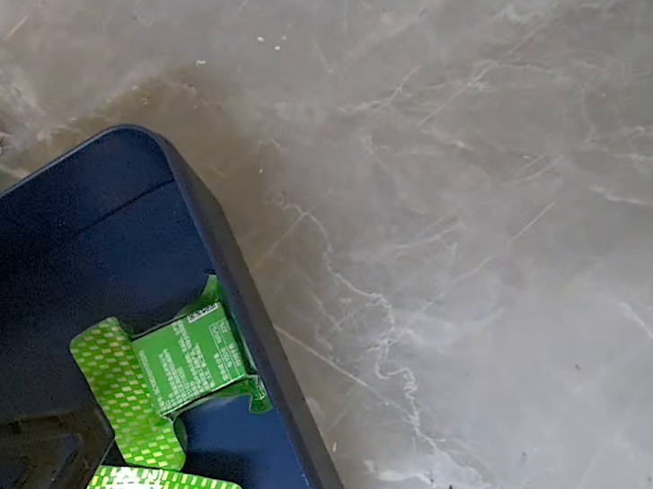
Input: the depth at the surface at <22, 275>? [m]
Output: About 0.275 m.
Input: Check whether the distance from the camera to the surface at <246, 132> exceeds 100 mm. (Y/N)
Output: Y
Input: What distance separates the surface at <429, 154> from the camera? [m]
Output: Looks like 0.277 m.
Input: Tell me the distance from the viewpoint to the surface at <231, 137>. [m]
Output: About 0.287 m from the camera.
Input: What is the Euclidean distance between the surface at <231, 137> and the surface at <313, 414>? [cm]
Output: They're about 12.3 cm apart.
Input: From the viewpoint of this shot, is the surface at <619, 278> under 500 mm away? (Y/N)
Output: Y
